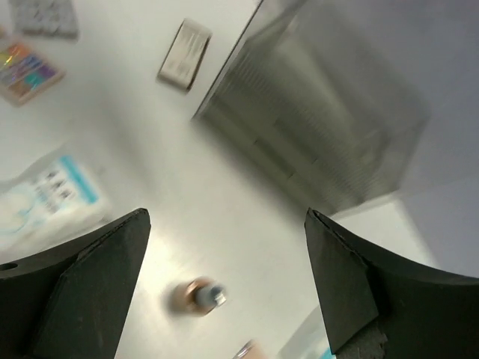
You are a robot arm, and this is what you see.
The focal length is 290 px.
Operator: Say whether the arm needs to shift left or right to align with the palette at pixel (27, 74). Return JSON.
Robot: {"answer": "left"}
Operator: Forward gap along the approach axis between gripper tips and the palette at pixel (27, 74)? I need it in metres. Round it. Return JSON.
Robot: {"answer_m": 0.24}
